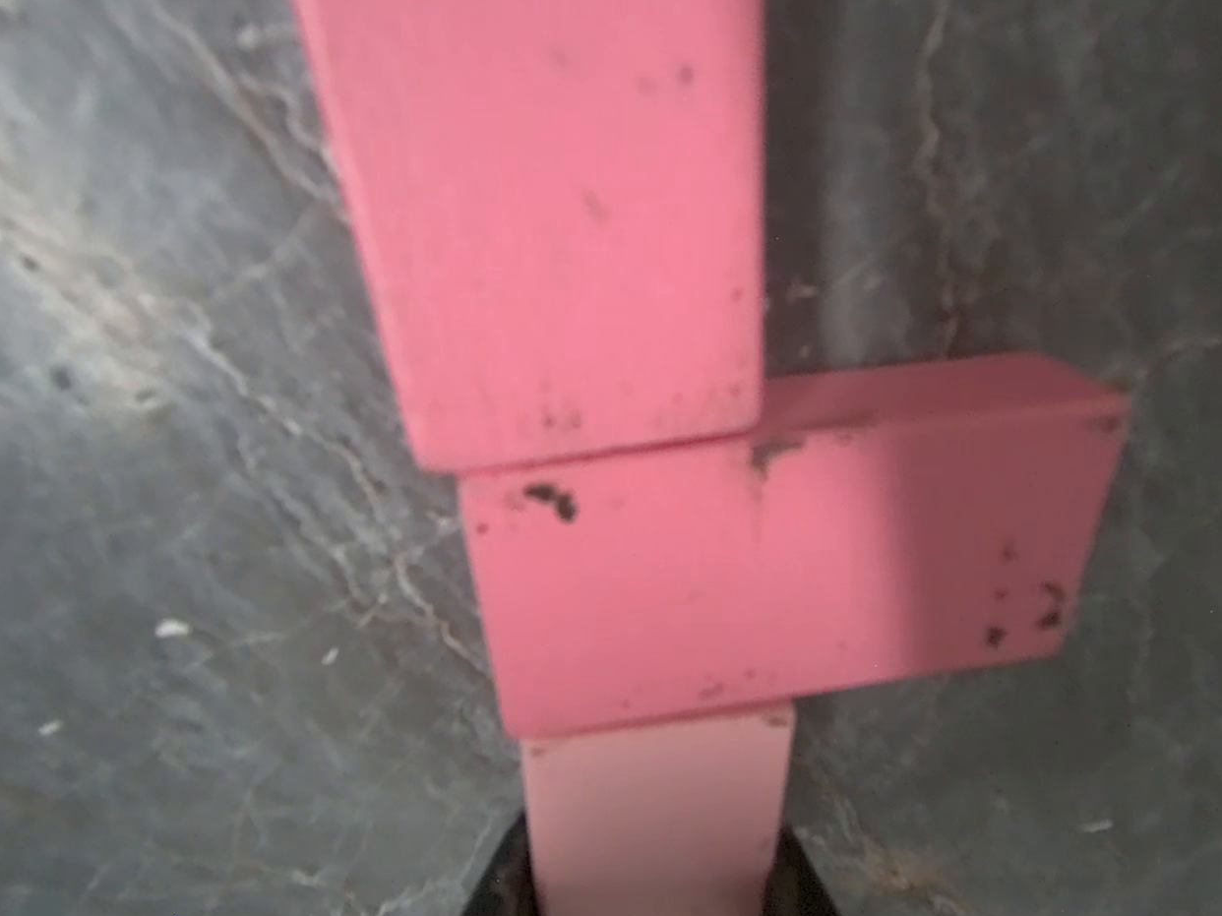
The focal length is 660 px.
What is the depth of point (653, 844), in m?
0.076
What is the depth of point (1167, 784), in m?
0.114
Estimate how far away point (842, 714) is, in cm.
9.4
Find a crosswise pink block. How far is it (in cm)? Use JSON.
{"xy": [776, 563], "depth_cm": 5.9}
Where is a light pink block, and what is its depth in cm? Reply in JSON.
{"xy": [655, 838], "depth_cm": 7.6}
